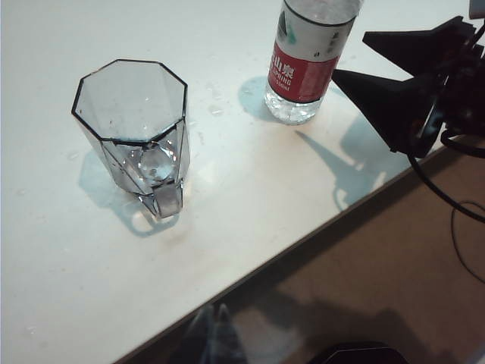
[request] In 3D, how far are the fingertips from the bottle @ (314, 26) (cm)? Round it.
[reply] 25 centimetres
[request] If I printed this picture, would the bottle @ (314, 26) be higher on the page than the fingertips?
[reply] yes
